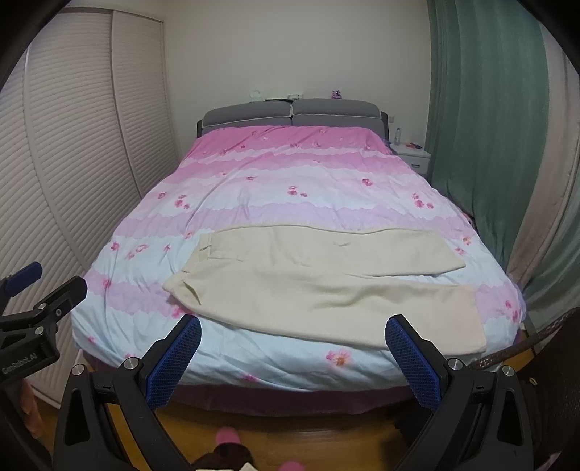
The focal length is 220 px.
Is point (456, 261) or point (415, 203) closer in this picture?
point (456, 261)

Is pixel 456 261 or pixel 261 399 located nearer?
pixel 261 399

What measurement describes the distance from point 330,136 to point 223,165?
2.747 feet

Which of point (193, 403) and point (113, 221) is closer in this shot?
point (193, 403)

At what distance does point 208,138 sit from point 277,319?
1625mm

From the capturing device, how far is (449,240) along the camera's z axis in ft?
2.332

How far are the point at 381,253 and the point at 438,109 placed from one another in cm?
203.6

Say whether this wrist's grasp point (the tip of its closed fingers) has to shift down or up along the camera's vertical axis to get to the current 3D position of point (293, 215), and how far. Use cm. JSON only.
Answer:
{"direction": "up", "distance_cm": 16.1}

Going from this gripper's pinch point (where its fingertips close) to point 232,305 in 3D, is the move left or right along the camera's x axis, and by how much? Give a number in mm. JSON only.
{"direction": "left", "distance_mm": 158}

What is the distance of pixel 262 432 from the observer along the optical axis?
0.683 m

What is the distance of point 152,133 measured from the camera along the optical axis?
1.630 metres

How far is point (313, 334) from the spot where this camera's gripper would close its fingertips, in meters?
0.379

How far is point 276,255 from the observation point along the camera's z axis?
2.225ft

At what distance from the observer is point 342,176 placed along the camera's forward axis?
1.052 m

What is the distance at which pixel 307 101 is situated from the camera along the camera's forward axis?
5.928 ft

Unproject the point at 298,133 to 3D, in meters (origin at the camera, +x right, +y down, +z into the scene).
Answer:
(0.036, -0.890, 1.546)

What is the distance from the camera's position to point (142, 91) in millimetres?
1300

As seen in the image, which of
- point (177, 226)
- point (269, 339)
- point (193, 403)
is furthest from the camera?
point (177, 226)

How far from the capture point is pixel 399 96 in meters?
1.789

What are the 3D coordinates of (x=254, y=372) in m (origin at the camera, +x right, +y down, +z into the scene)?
(-0.087, 0.273, 0.433)

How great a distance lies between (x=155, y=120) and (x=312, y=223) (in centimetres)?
206.4

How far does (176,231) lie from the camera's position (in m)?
0.821

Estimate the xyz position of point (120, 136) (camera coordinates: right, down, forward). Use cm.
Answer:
(-138.4, -90.2, 119.6)

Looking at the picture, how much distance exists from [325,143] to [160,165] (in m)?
1.654

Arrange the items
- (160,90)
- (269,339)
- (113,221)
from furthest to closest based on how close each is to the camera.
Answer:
(160,90) → (113,221) → (269,339)

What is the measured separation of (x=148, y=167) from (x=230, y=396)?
2.041 metres

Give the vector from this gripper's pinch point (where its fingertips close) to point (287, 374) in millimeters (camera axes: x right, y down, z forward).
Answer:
(-15, 241, 305)
